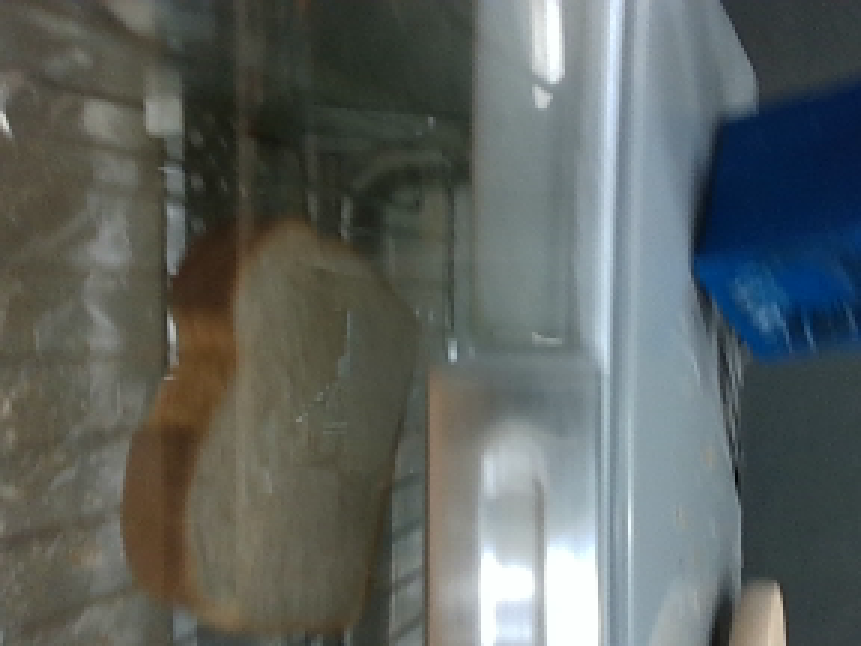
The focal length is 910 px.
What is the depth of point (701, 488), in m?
0.230
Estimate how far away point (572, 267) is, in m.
0.151
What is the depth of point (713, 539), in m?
0.252
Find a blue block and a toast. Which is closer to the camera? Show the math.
Blue block: pixel (802, 216), depth ≈ 19.4 cm
Toast: pixel (276, 435), depth ≈ 22.9 cm
Compare the depths: 19.4 < 22.9
Closer to the camera: blue block
